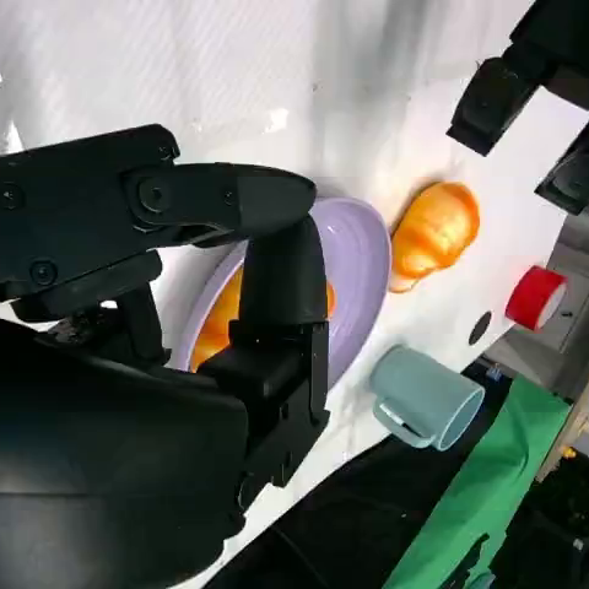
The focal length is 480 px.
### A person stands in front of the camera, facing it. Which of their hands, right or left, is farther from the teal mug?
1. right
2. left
1

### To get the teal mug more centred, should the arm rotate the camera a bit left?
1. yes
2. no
2

